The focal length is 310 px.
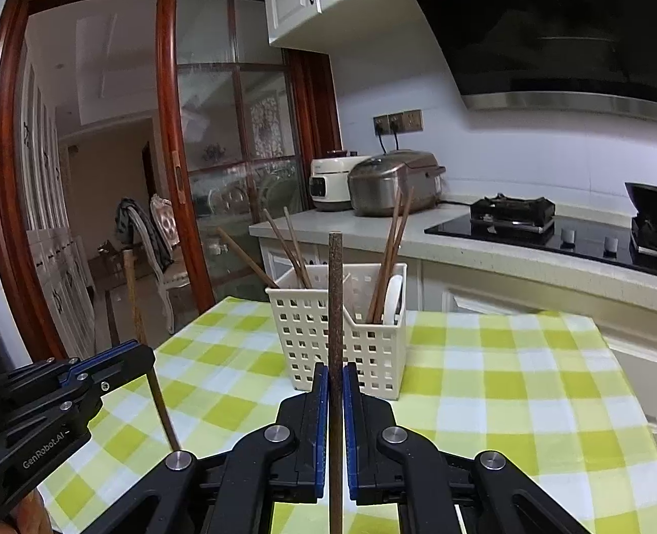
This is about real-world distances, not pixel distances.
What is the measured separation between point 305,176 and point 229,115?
19.68 inches

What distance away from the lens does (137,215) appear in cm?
195.7

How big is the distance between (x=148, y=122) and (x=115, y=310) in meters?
3.27

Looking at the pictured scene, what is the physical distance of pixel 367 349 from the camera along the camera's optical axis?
333 millimetres

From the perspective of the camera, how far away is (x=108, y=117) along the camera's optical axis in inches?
131.23

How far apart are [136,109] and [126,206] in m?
2.91

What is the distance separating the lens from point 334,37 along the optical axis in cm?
116.7

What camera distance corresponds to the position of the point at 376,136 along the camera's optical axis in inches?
54.07

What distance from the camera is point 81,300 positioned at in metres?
2.17

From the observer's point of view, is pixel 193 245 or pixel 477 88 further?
pixel 193 245

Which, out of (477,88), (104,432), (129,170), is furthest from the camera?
(129,170)

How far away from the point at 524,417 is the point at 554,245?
1.367ft

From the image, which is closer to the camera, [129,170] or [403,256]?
[403,256]

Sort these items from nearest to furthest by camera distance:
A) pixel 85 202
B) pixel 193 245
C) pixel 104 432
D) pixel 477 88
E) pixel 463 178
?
pixel 104 432
pixel 477 88
pixel 463 178
pixel 193 245
pixel 85 202

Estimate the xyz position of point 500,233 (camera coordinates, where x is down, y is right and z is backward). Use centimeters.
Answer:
(-8.7, 40.2, -65.9)

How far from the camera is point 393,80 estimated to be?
46.98 inches

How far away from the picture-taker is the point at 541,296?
1.631 ft

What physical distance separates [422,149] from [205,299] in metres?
1.12

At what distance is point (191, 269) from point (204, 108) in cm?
71.2

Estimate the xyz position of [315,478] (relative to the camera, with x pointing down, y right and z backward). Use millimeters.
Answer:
(50, -3, -62)

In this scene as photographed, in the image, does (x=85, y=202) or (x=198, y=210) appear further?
(x=85, y=202)

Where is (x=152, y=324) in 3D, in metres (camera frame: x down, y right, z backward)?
(0.485, -1.581, -2.467)

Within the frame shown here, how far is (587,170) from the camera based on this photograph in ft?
2.42
